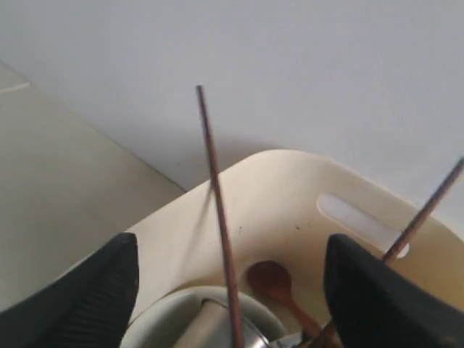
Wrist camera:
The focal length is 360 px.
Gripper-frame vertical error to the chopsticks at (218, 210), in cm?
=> 6.3 cm down.
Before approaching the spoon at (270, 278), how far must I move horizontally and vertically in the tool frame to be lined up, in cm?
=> 4.1 cm to the right, 16.1 cm down.
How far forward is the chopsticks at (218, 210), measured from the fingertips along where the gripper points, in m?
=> About 0.148 m.
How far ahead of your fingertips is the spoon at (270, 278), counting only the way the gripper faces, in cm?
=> About 18.9 cm.
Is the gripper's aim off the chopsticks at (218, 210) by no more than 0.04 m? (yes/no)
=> No.
